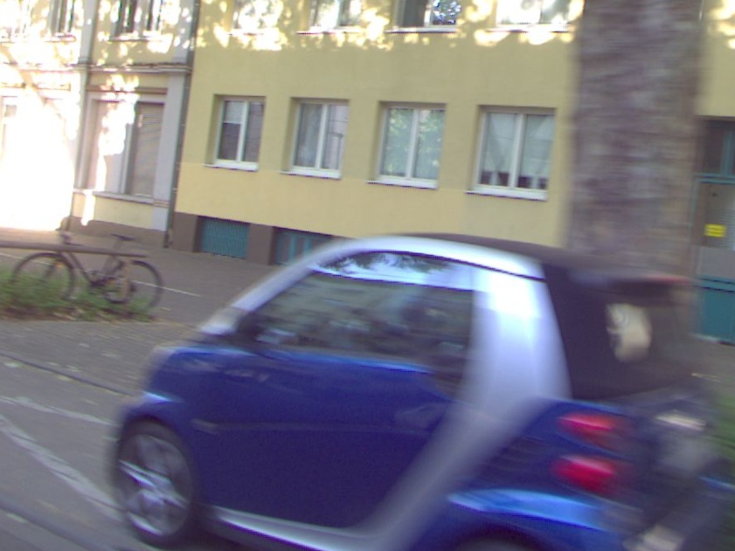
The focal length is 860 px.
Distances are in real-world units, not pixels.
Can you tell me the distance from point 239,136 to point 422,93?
23.4ft

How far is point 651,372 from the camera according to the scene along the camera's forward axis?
3.05m

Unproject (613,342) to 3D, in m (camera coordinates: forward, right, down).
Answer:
(2.95, 0.86, 0.23)

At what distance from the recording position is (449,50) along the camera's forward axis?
720 inches

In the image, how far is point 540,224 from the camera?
1692cm

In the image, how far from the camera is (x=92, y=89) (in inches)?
991

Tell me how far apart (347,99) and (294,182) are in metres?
2.33

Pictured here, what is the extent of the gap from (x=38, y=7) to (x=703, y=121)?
85.2ft

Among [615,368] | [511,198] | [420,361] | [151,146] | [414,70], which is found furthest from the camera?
[151,146]

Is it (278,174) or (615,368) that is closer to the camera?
(615,368)

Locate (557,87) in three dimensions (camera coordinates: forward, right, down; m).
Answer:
(16.82, 3.80, -3.61)

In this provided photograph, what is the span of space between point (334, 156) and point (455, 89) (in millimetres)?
3672

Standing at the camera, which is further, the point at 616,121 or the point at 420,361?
the point at 616,121

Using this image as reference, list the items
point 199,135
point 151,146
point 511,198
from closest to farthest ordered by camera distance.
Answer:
point 511,198
point 199,135
point 151,146

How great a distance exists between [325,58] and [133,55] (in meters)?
6.99

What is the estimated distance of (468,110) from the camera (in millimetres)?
17964

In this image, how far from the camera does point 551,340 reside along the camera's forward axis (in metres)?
2.95

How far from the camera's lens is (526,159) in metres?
17.6

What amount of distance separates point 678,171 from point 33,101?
2547 cm

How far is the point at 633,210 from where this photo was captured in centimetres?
505

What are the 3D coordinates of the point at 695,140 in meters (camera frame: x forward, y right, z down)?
(5.14, 2.01, -0.80)

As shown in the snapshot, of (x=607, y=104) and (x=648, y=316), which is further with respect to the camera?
(x=607, y=104)

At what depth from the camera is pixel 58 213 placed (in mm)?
25929
